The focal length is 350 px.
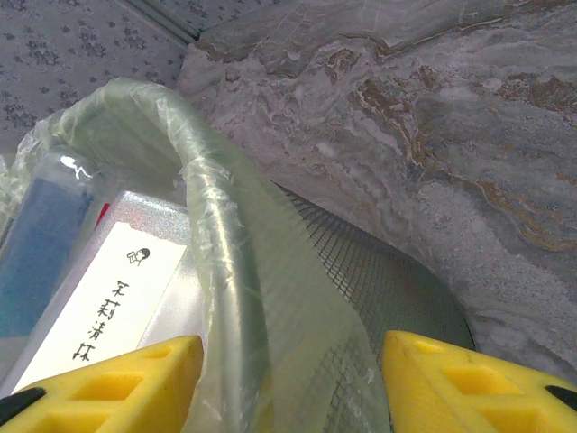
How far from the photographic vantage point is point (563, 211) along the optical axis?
27.0cm

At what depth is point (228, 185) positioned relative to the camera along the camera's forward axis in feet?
0.289

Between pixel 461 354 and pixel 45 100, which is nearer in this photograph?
pixel 461 354

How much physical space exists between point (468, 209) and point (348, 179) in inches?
5.30

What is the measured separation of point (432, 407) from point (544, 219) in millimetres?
276

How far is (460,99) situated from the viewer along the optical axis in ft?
1.126

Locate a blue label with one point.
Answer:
(41, 244)

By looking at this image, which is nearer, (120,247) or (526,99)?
(120,247)

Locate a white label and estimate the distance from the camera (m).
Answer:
(108, 298), 0.130 m

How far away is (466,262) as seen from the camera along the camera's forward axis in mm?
304

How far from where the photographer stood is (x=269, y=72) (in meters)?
0.549

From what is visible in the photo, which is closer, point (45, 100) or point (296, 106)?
point (296, 106)

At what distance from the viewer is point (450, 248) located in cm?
31.6

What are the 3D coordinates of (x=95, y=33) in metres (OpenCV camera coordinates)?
(-0.367, -0.345, 0.657)

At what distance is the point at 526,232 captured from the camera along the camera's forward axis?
0.923 ft

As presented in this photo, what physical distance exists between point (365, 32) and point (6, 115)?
0.586 m

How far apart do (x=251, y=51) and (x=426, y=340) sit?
606 mm

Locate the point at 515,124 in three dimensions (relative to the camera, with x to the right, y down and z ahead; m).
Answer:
(0.198, -0.081, 0.306)

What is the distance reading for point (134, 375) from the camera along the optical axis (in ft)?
0.230
